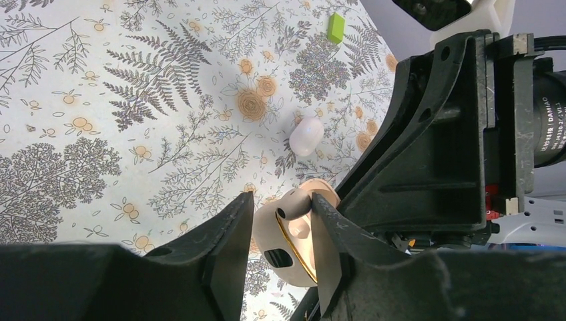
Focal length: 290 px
distance between the point at x=428, y=33 and the green block @ x=336, y=29	212 millimeters.
depth gap the point at x=428, y=33 vs the point at x=206, y=106	217 millimeters.
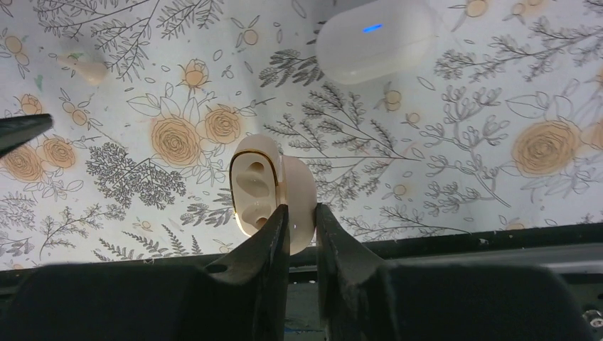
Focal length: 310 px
distance between the cream rounded plastic charging case @ x=267, y=185 and the point at x=87, y=204	218 millimeters.
depth gap the point at x=303, y=99 vs the cream rounded plastic charging case @ x=267, y=185	63 millimeters.
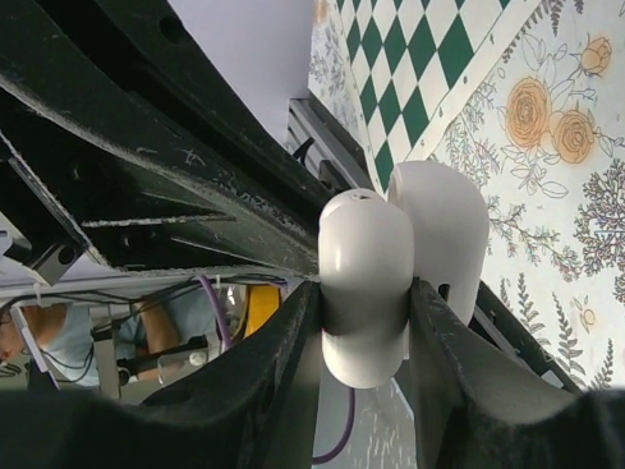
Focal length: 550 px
distance between the point at x=21, y=317 and the open case @ x=366, y=243	832 millimeters.
